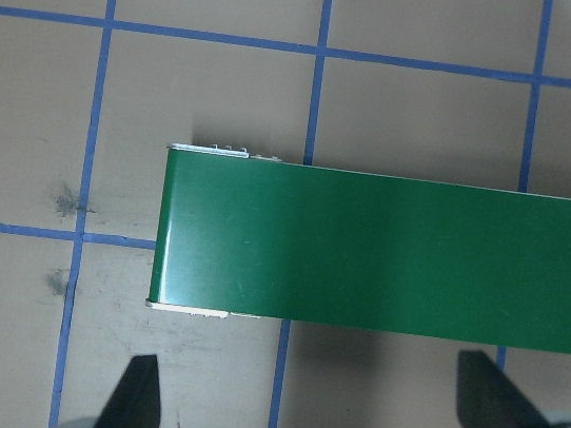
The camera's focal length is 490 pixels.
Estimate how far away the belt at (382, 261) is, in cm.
47.4
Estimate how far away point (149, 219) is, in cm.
54.3
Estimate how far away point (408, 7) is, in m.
0.55
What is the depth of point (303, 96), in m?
0.55
